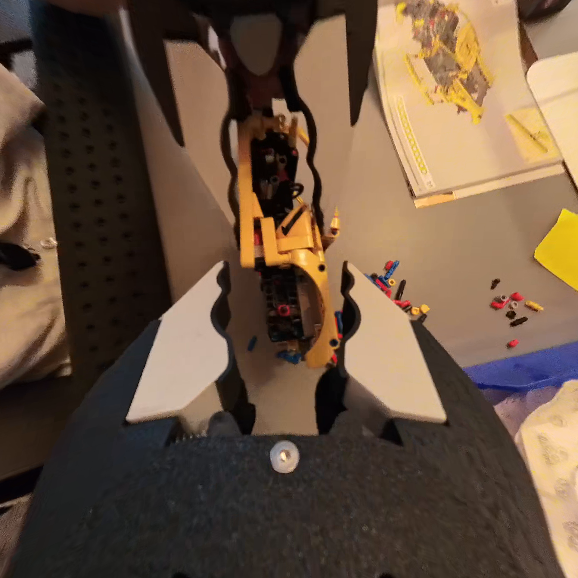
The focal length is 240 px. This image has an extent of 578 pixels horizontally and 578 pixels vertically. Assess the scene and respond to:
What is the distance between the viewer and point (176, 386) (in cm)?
6.7

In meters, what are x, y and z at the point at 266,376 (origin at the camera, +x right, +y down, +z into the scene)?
(-0.023, 0.091, 0.253)

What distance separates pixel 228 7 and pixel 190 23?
1.7 cm

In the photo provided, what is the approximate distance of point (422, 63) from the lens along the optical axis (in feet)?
0.97

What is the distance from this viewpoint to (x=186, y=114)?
0.12 m

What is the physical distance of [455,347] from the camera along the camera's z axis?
261mm

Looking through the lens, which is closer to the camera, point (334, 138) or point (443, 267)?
point (334, 138)

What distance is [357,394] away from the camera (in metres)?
0.07

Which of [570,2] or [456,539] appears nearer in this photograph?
[456,539]

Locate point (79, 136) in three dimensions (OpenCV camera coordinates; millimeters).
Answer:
(-231, -167, 266)

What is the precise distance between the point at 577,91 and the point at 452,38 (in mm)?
175

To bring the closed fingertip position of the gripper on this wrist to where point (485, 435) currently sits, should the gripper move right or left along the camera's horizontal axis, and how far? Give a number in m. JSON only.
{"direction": "right", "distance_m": 0.046}

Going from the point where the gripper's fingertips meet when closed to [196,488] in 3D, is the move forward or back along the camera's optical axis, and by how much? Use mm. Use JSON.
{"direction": "back", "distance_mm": 107}

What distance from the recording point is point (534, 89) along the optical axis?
307 mm

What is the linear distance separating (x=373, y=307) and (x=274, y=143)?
0.15m

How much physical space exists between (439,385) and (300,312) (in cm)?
10.4

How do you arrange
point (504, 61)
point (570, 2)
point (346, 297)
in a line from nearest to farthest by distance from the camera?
1. point (346, 297)
2. point (504, 61)
3. point (570, 2)

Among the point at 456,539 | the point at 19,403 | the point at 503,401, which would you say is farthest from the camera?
the point at 19,403

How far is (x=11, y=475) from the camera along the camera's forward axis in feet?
0.82

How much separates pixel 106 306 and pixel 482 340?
393mm

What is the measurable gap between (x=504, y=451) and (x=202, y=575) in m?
0.06

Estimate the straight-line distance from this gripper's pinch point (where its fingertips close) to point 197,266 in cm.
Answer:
15.4

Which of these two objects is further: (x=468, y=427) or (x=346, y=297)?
(x=346, y=297)

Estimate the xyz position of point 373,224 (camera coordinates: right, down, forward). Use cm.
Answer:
(9.7, -7.4, 28.1)

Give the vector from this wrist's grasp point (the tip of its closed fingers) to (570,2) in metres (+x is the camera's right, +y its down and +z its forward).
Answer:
(0.386, -0.377, 0.180)

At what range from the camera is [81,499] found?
0.154 ft

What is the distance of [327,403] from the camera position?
249 mm
